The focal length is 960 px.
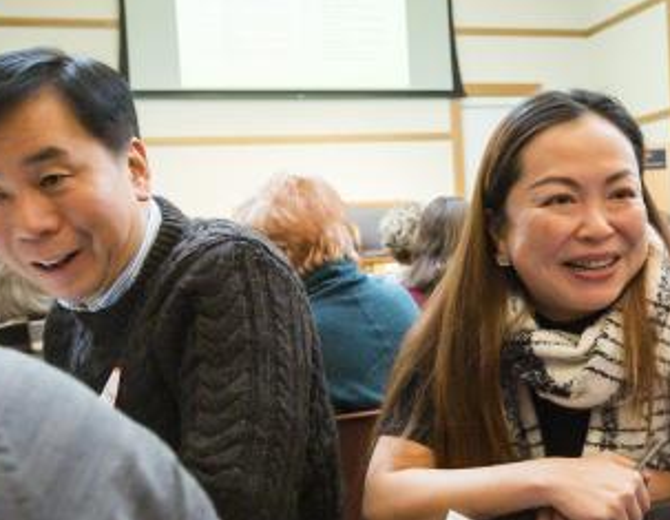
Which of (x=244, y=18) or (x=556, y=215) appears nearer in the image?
(x=556, y=215)

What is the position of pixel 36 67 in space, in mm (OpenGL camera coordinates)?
(-398, 256, -1340)

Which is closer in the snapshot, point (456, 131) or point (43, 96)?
point (43, 96)

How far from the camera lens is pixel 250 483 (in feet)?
3.72

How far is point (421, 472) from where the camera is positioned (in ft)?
4.07

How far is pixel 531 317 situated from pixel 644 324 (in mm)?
155

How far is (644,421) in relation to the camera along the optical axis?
1244 mm

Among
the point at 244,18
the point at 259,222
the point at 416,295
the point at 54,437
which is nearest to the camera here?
the point at 54,437

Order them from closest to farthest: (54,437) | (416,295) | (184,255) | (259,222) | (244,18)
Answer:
1. (54,437)
2. (184,255)
3. (259,222)
4. (416,295)
5. (244,18)

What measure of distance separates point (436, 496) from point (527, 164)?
0.48 meters

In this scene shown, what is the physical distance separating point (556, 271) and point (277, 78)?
7384 millimetres

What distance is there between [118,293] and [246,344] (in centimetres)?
28

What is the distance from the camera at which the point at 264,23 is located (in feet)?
27.6

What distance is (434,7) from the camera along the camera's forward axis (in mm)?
8850

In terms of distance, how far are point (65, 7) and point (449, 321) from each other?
7.63 meters

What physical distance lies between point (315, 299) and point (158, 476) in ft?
6.10

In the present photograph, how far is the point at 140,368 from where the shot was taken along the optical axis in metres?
1.30

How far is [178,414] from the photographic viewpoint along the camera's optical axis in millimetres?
1308

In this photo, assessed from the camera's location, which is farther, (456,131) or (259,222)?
(456,131)

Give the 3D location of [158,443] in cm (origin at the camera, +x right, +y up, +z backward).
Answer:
(-8, -9, -46)

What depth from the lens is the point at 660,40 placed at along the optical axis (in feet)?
27.4

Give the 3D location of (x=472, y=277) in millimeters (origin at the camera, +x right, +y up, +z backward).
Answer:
(195, -26, -1355)

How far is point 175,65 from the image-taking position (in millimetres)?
8259
